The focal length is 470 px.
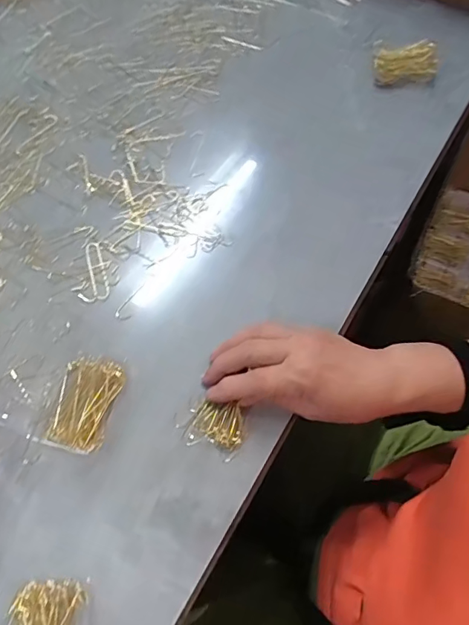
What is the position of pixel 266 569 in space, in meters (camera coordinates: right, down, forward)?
(0.037, 0.296, 0.544)

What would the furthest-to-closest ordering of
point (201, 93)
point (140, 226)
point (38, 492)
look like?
point (201, 93), point (140, 226), point (38, 492)

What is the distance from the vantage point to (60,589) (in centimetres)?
31.2

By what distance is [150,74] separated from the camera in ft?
1.902

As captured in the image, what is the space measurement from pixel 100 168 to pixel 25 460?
30.1 centimetres

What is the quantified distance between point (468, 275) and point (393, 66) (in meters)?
0.341

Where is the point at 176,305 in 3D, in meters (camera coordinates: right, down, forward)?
(-0.054, -0.006, 0.435)

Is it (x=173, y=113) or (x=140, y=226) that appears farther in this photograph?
(x=173, y=113)

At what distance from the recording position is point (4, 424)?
0.369 metres

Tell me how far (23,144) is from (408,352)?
44.5 cm

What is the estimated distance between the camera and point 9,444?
363 millimetres

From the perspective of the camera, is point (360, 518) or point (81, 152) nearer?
point (360, 518)

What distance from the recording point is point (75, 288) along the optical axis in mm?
427

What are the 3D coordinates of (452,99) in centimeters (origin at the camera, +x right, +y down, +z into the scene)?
(26.9, -26.2, 58.0)

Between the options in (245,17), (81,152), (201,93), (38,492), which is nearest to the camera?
(38,492)

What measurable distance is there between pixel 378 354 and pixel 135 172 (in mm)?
308

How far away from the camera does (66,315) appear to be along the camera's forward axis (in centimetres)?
41.5

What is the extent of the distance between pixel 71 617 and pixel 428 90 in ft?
2.076

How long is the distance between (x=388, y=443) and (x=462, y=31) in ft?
1.701

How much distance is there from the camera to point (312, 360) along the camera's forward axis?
34.4cm

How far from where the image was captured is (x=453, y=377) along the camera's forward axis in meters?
0.359

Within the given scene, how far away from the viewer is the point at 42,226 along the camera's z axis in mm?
462

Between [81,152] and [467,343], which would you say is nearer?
[467,343]
